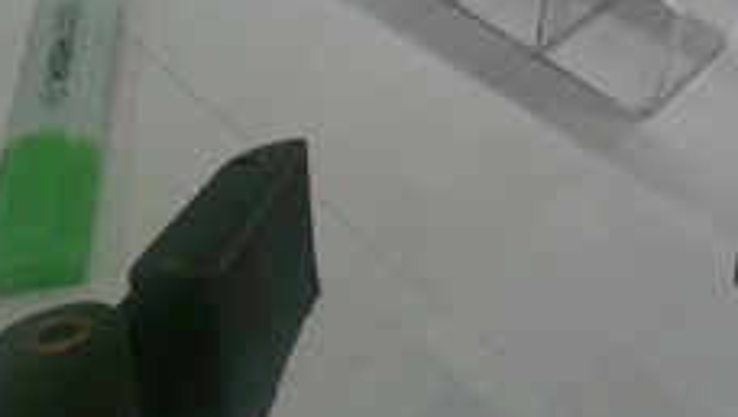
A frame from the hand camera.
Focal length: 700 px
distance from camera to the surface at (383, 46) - 0.236 m
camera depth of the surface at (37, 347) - 0.069 m
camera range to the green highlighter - 0.197 m
